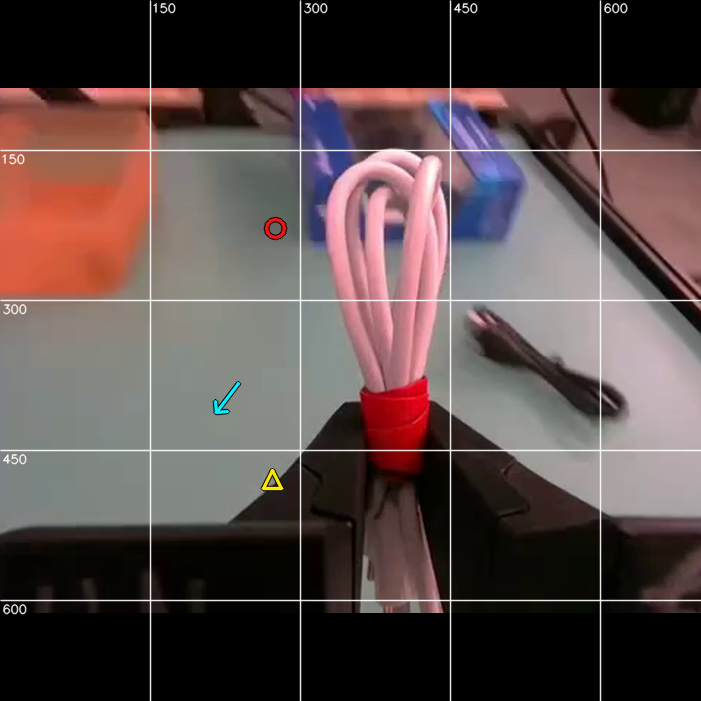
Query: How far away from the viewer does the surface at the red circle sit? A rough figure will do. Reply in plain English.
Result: I'd say 0.44 m.
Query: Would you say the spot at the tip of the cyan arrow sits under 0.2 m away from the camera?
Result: No.
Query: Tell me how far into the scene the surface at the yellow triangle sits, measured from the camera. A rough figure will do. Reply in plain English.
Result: Around 0.27 m.
